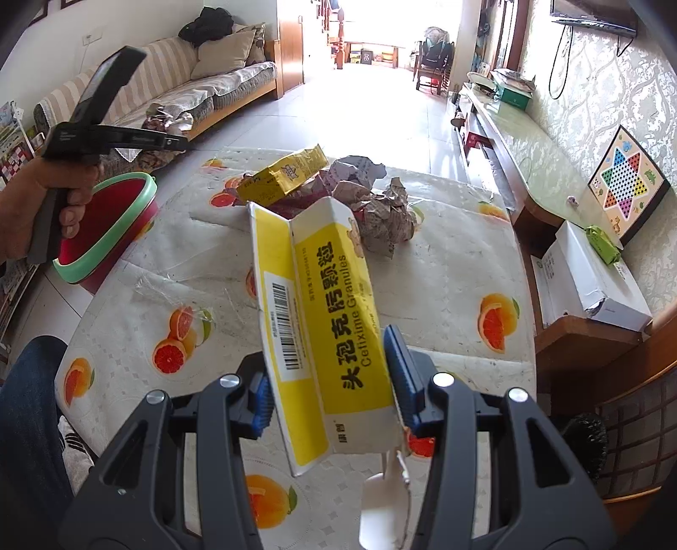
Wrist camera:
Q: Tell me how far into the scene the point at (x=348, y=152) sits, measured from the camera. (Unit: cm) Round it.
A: 131 cm.
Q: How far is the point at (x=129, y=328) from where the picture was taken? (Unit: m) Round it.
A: 0.21 m.
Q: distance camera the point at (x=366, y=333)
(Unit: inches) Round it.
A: 4 in.
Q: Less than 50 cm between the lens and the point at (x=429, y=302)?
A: Yep.
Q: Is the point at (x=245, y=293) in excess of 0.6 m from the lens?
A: Nope.
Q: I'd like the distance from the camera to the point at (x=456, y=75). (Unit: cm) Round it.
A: 213 cm.
